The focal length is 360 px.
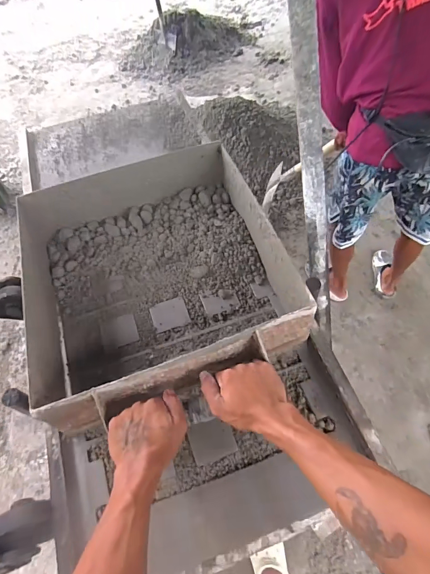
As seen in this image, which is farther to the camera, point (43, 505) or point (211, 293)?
point (211, 293)

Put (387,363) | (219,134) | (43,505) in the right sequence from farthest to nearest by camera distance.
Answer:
(219,134) → (387,363) → (43,505)

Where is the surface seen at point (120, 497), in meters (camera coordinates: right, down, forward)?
(-0.106, 0.237, 0.402)

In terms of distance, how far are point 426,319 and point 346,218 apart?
783mm

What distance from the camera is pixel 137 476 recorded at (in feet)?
1.407

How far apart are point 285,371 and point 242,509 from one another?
0.232m

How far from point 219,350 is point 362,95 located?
780 mm

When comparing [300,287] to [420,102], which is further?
[420,102]

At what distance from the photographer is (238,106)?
85.32 inches

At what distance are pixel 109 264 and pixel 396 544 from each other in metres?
0.682

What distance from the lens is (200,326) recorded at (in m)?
0.722

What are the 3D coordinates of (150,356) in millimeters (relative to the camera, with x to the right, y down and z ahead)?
(-123, 133, 688)

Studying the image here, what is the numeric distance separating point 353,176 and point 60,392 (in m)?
0.926

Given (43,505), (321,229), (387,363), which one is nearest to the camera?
(43,505)

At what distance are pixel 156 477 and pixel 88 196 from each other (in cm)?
63.9

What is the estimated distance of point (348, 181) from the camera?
42.08 inches

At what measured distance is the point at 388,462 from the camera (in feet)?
1.757

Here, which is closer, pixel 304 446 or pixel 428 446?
pixel 304 446

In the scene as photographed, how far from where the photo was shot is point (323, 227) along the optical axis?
73.4cm

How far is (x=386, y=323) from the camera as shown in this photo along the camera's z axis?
5.511 ft

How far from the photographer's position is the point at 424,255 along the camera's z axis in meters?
2.080

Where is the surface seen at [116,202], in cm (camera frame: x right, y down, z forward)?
(-23.7, -20.4, 87.5)

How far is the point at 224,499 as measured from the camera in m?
0.546
